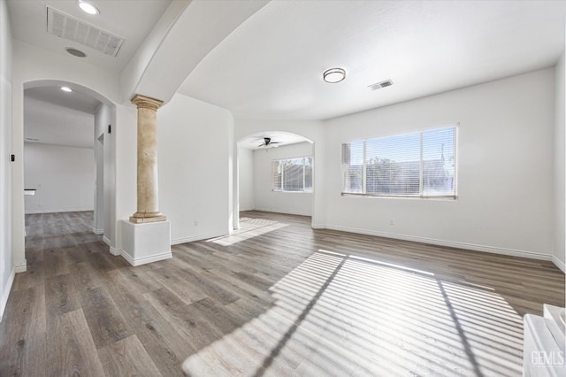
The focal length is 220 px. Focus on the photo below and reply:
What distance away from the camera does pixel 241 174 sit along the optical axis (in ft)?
31.9

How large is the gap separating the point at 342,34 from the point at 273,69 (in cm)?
111

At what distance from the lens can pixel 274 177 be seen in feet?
31.3

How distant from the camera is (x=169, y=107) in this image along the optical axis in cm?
407

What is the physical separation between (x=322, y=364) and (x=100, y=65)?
15.2ft

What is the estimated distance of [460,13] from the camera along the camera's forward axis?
2.24 metres

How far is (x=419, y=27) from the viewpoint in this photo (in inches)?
95.4

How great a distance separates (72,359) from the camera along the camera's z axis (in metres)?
1.45

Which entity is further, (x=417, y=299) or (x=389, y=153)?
(x=389, y=153)

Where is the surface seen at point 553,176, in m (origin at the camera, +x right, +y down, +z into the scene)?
(4.04, -0.18, 3.34)

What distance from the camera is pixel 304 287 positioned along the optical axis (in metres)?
2.50

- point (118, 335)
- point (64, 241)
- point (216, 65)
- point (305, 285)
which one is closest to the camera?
point (118, 335)

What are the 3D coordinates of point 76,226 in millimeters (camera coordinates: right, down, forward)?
(-5702, 1038, 6156)

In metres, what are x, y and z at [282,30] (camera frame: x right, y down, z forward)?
(0.00, -1.74, 2.46)

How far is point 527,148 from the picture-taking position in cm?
350

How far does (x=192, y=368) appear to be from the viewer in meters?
1.39

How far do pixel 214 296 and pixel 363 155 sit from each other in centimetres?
449

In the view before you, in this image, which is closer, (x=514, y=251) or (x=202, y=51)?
(x=202, y=51)

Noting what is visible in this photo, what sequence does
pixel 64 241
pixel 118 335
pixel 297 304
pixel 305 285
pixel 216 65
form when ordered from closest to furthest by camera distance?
pixel 118 335 < pixel 297 304 < pixel 305 285 < pixel 216 65 < pixel 64 241

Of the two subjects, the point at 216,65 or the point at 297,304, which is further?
the point at 216,65

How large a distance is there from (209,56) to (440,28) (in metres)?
2.76

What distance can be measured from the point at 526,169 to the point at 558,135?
1.89ft

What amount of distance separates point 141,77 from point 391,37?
122 inches
